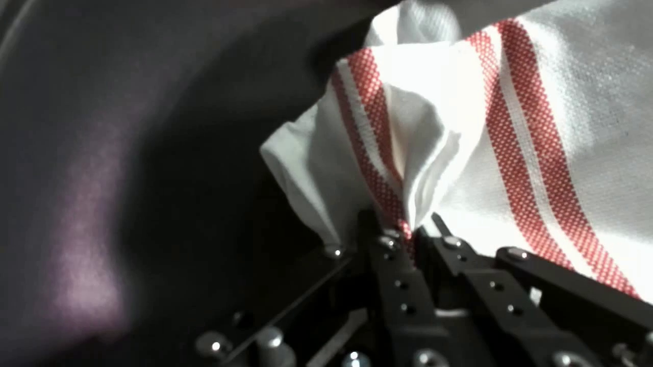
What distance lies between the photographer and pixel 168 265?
0.169m

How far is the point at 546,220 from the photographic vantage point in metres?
0.165

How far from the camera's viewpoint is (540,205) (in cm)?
16.5

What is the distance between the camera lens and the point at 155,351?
0.165 metres

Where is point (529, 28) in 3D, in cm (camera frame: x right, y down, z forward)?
(8.5, -6.6, 15.8)

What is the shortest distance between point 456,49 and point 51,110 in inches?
6.16

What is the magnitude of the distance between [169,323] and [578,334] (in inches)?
6.12

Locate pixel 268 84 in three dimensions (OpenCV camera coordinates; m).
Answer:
(-0.028, -0.047, 0.177)

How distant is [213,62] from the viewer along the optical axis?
0.555ft

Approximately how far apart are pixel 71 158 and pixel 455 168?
147mm

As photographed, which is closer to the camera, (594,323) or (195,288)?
(594,323)

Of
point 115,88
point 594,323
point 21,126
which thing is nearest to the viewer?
point 594,323

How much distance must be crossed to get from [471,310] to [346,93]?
0.088 metres

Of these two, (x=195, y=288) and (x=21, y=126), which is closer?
(x=21, y=126)

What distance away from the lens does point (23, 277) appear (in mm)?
135

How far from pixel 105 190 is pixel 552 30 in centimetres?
19.8

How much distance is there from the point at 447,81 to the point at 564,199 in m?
0.074

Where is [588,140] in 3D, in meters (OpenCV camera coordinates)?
(0.111, -0.019, 0.159)

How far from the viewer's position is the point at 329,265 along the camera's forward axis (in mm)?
112

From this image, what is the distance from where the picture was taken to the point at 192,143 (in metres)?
0.173

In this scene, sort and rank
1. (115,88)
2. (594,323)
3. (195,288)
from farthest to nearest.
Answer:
(195,288) > (115,88) > (594,323)

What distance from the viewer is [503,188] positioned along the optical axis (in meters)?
0.168

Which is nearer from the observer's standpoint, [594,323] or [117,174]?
[594,323]
